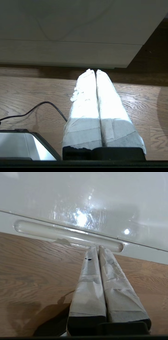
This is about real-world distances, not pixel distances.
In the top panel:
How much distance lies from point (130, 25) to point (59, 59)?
404mm

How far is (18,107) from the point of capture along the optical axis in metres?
0.858

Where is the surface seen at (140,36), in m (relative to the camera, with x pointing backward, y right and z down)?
(-0.524, 0.197, -0.166)

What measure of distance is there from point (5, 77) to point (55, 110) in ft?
1.246

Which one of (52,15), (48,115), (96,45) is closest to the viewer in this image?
(52,15)

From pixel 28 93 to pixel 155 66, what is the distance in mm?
788

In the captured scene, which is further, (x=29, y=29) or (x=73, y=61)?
(x=73, y=61)

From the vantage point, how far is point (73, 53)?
0.684 meters

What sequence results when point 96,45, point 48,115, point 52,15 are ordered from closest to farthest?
point 52,15 < point 96,45 < point 48,115

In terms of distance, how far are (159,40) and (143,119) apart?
52.7 centimetres

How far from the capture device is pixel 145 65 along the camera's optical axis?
3.022 ft

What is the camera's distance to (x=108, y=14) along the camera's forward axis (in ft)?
1.387

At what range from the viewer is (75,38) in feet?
1.829

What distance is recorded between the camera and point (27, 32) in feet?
1.741

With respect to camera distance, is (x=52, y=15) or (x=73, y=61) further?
(x=73, y=61)

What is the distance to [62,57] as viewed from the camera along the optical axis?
2.423 feet

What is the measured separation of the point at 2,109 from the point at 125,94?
2.373ft

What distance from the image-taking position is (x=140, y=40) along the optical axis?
544 millimetres

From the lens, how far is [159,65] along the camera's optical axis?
920mm

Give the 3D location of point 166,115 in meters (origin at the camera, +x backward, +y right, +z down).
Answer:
(-0.842, 0.465, 0.176)

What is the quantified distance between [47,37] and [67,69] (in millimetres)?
373

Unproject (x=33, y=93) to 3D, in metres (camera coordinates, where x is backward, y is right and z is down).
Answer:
(-0.881, -0.306, 0.054)

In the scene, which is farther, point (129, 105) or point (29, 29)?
point (129, 105)
